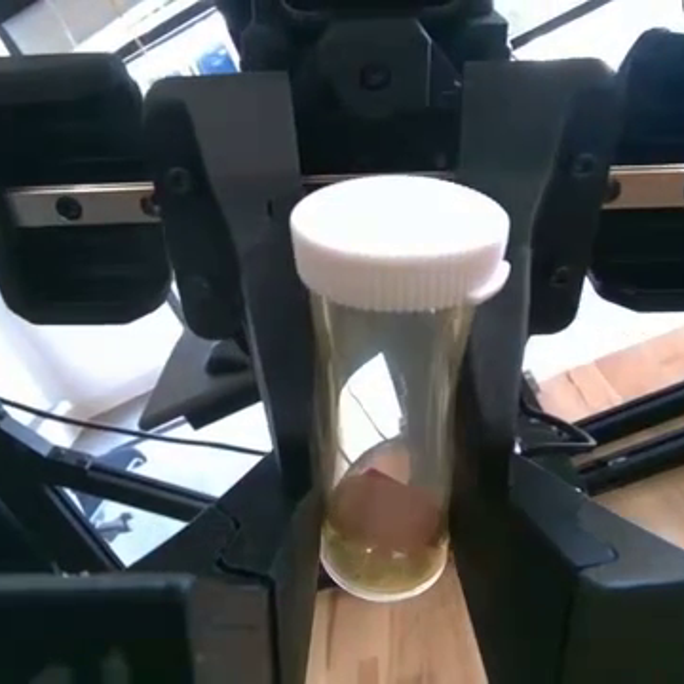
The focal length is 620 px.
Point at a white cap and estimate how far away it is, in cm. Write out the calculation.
Position in the image: (399, 236)
Edges: (293, 243), (506, 243)
Apparent size = 506 - 293 = 213 px
Real size: about 2.5 cm
Depth = focal length * real size / apparent size = 620 * 2.5 / 213 = 7.3 cm
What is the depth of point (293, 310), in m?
0.103
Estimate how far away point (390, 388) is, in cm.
7.9
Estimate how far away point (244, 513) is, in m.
0.071
